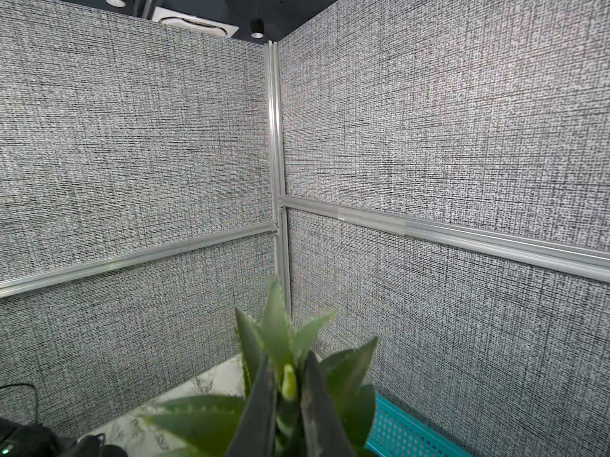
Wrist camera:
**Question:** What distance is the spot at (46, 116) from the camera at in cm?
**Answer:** 51.8 cm

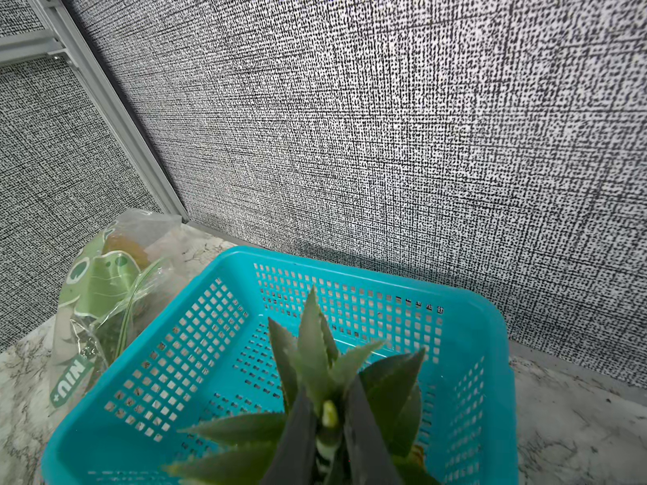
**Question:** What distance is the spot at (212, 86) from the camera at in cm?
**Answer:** 41.9 cm

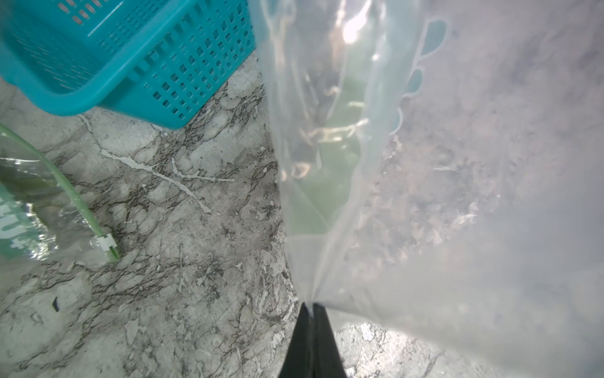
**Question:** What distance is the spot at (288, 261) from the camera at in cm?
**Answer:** 20.5 cm

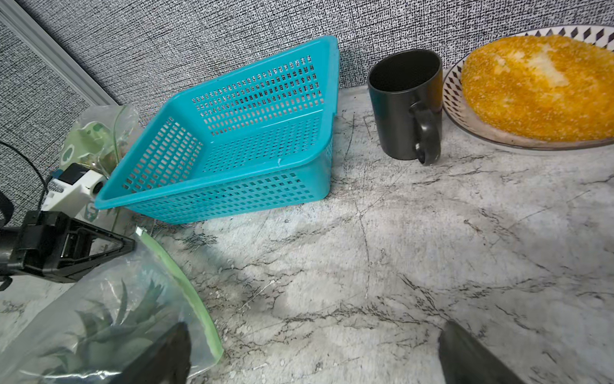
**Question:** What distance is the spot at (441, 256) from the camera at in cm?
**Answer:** 25.0 cm

